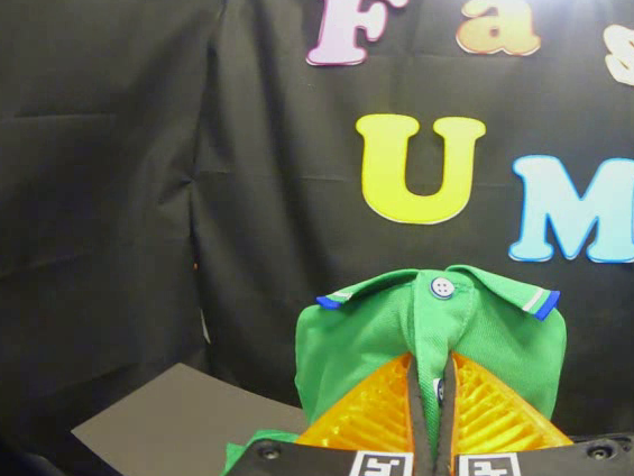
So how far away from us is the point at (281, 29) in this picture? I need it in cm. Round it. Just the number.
90
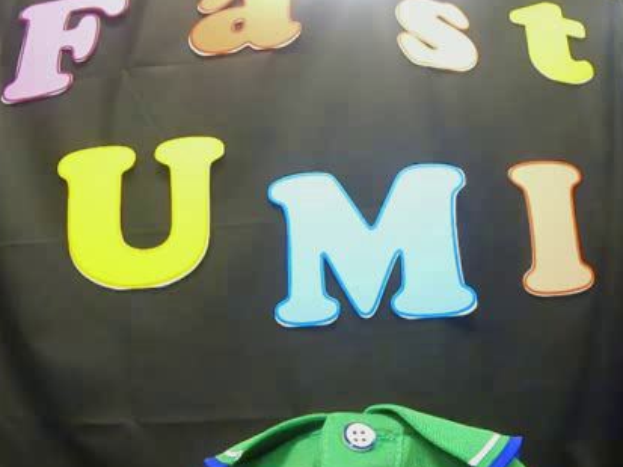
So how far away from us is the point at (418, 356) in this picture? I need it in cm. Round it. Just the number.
81
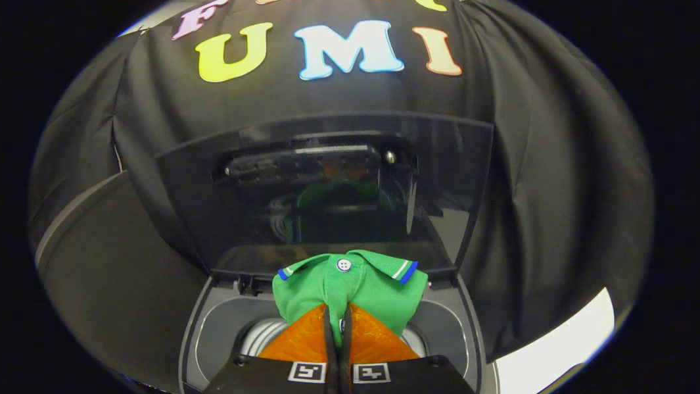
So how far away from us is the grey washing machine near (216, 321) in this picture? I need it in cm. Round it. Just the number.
18
